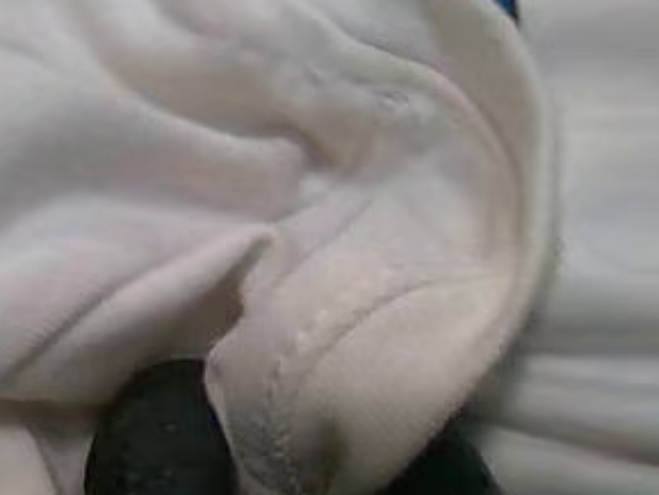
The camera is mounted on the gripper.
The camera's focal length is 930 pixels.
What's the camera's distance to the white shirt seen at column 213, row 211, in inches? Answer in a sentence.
The white shirt seen at column 213, row 211 is at a depth of 3.6 inches.
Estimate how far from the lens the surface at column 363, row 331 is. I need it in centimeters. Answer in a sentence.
The camera is separated from the surface at column 363, row 331 by 7.2 centimeters.
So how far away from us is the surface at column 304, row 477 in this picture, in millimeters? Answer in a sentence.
From the viewpoint of this photo, the surface at column 304, row 477 is 70 millimeters away.
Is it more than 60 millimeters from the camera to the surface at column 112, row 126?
yes
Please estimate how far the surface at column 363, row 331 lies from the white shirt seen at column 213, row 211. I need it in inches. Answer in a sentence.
The real-world distance between the surface at column 363, row 331 and the white shirt seen at column 213, row 211 is approximately 1.1 inches.
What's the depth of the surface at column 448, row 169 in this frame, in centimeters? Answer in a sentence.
Along the camera's viewing axis, the surface at column 448, row 169 is 8.4 centimeters out.
